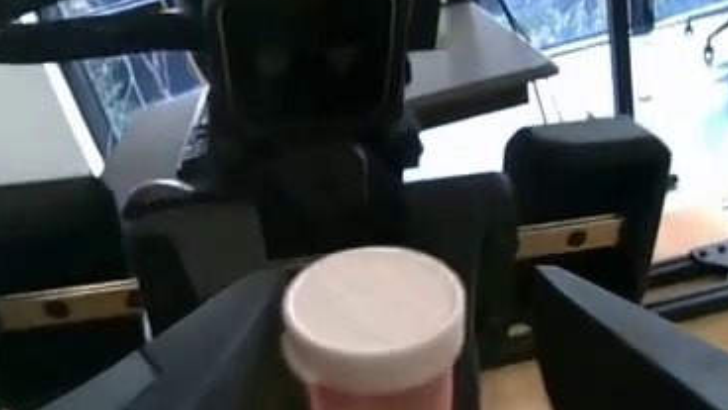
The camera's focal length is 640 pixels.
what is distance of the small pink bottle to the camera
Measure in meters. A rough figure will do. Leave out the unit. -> 0.10
